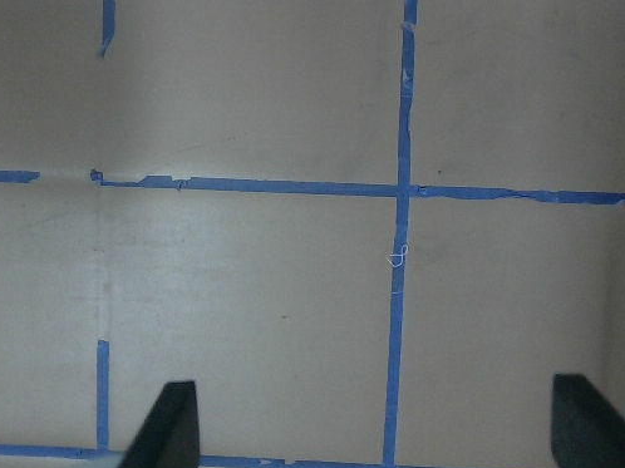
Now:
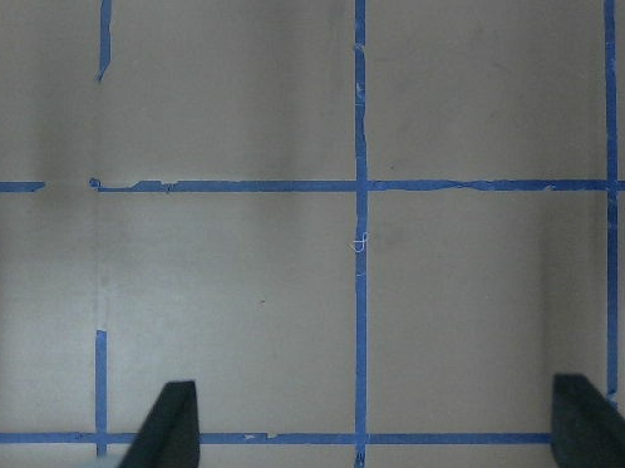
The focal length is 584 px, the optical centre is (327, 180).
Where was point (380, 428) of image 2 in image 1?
[411, 460]
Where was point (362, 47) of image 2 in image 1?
[411, 26]
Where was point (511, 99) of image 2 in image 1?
[586, 96]
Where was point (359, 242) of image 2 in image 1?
[397, 256]
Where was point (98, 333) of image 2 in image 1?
[100, 343]
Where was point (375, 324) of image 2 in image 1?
[411, 348]
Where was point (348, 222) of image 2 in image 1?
[385, 232]
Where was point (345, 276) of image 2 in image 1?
[379, 293]
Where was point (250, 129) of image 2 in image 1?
[276, 120]
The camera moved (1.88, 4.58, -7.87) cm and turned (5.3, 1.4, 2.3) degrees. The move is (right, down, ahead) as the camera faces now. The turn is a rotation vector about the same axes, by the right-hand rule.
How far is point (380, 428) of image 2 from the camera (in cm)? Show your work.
Match in image 1: (411, 460)
Lens distortion: small
Without the rotation = (411, 460) rotated by (-5.3, -1.4, -2.3) degrees = (413, 525)
Parallax in y = 525 − 428 = 97 px
Pixels from centre = 525 − 180 = 345 px
Depth = (focal length × move down − pixels from centre × move ahead) / parallax = (584 × 4.58 − 345 × (-7.87)) / 97 = (2674.72 − (-2715.15)) / 97 = 5389.87 / 97 = 55.6 cm
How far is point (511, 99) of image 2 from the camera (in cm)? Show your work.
Match in image 1: (586, 96)
Lens distortion: small
Without the rotation = (586, 96) rotated by (-5.3, -1.4, -2.3) degrees = (564, 141)
Parallax in x = 564 − 511 = 53 px
Pixels from centre = 564 − 327 = 237 px
Depth = (focal length × move right − pixels from centre × move ahead) / parallax = (584 × 1.88 − 237 × (-7.87)) / 53 = (1097.92 − (-1865.19)) / 53 = 2963.11 / 53 = 55.9 cm
